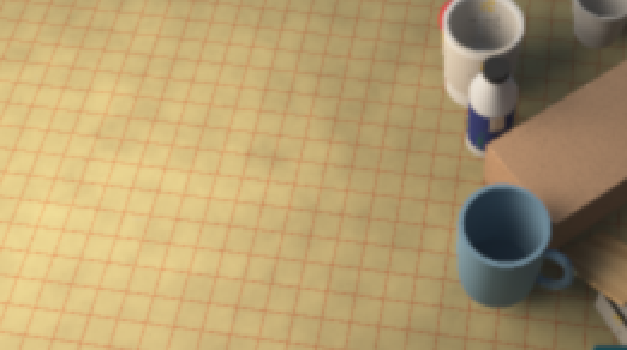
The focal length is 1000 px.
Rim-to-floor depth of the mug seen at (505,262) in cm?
12 cm
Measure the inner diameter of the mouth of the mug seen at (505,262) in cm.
8 cm
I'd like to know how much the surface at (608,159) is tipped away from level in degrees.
0 deg
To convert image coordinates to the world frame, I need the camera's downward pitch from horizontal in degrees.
61 deg
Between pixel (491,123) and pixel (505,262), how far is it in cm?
16 cm
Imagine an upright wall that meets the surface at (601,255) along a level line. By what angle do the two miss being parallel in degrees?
48 deg
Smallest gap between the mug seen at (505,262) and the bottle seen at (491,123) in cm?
10 cm
